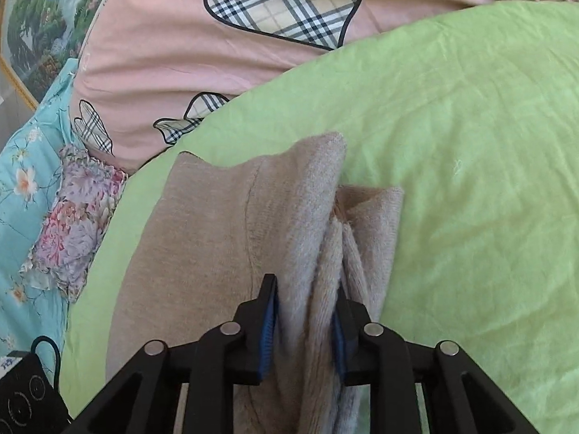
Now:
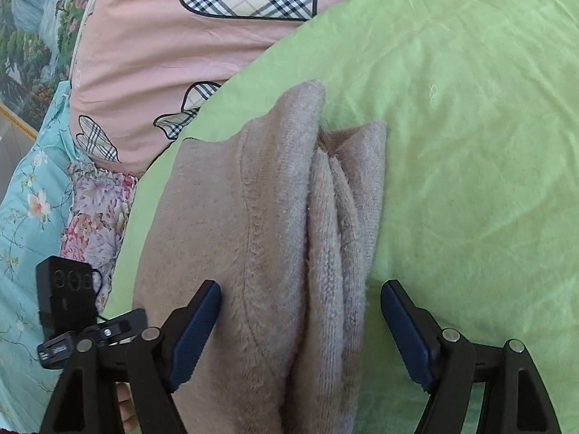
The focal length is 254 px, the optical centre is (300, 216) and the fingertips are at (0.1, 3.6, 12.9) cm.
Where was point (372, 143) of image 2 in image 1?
[389, 215]
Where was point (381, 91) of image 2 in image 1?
[402, 151]
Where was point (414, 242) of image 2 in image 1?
[414, 326]
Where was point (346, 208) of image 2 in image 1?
[358, 289]
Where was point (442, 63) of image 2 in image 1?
[471, 135]
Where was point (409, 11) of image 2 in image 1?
[442, 64]
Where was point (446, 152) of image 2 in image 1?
[462, 239]
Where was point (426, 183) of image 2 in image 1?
[435, 269]
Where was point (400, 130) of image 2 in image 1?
[417, 202]
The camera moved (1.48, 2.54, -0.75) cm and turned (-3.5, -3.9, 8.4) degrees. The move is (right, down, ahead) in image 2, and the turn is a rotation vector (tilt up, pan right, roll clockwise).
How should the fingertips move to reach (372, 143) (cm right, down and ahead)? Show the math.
In image 1: (389, 215)
Lens distortion: too large to triangulate
Depth by eye ≈ 13.7 cm
Right of the camera ≈ 4.1 cm
Down from the camera ≈ -4.2 cm
Offset = (right, down, depth) − fingertips = (4.1, -4.2, 13.7) − (0.1, 3.6, 12.9) = (4.0, -7.8, 0.8) cm
Between the fingers? no
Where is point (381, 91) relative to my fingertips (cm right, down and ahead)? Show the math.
In image 1: (402, 151)
Lens distortion: too large to triangulate
Depth by eye ≈ 15.8 cm
Right of the camera ≈ 5.8 cm
Down from the camera ≈ -8.9 cm
Offset = (right, down, depth) − fingertips = (5.8, -8.9, 15.8) − (0.1, 3.6, 12.9) = (5.7, -12.5, 2.9) cm
Between the fingers? no
